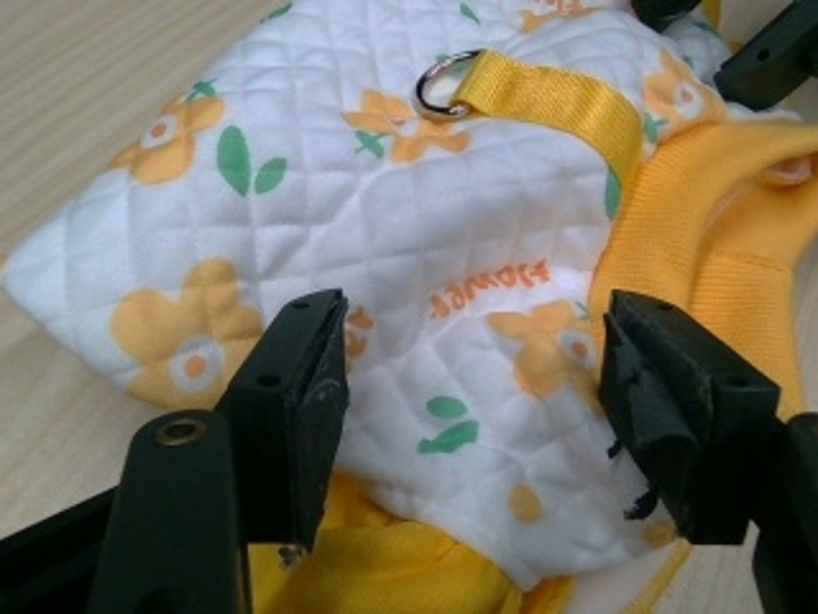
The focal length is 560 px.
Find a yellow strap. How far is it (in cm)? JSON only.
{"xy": [550, 95], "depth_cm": 12.6}
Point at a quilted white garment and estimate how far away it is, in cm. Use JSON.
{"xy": [292, 190], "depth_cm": 11.1}
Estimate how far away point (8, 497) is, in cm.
11.7
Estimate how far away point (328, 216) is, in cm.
10.1
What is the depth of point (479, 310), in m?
0.118
